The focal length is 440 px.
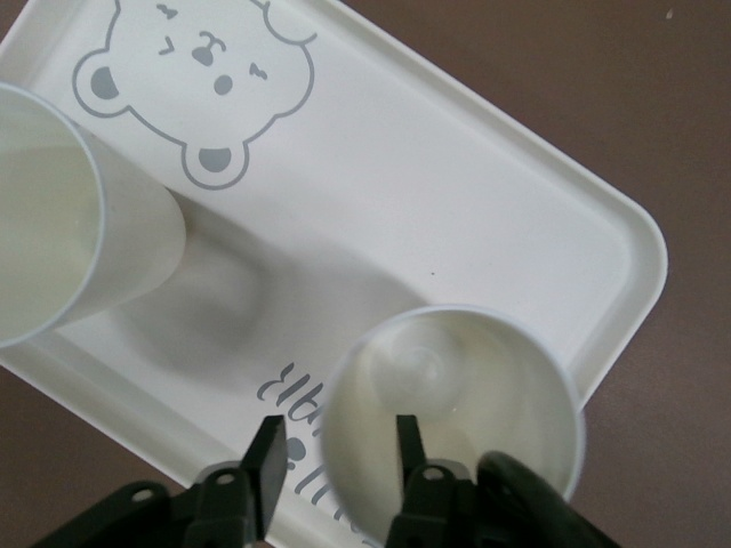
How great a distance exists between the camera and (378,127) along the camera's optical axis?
0.686 ft

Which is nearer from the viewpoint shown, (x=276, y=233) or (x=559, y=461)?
(x=559, y=461)

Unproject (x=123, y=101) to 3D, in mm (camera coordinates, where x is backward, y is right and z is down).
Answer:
(-210, -117, -84)

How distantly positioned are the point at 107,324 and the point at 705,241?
0.956ft

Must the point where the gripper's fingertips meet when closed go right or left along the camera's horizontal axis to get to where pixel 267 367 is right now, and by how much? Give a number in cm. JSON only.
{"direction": "left", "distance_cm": 3.7}

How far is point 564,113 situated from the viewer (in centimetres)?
21.1

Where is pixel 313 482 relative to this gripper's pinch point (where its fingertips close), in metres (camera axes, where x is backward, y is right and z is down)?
(-0.048, -0.015, 0.040)

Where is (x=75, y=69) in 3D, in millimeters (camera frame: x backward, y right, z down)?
(-210, -140, -99)

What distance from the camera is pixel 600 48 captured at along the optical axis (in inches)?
8.29

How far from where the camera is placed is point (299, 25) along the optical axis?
209mm

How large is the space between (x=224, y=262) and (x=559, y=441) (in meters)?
0.159

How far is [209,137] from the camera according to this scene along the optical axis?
0.688 ft

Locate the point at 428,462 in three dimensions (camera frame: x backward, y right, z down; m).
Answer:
(-0.123, 0.017, 0.052)

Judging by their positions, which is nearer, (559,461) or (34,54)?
(559,461)

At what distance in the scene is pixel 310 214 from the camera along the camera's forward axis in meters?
0.210

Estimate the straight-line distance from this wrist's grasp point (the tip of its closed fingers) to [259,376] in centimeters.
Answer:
6.4

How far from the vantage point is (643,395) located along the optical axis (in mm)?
214

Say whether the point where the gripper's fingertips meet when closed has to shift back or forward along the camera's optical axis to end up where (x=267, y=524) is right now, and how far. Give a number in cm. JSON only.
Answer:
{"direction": "back", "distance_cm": 3.5}

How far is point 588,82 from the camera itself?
211mm

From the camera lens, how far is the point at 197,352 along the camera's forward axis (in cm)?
21.1

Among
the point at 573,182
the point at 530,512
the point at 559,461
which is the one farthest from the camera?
the point at 573,182

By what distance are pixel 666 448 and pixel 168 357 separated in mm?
246

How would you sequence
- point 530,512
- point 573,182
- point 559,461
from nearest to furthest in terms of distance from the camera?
point 530,512 → point 559,461 → point 573,182

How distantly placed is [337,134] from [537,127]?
96 mm

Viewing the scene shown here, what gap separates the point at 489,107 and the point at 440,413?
5.66 inches

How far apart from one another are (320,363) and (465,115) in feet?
0.447

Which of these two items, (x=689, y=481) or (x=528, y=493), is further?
(x=689, y=481)
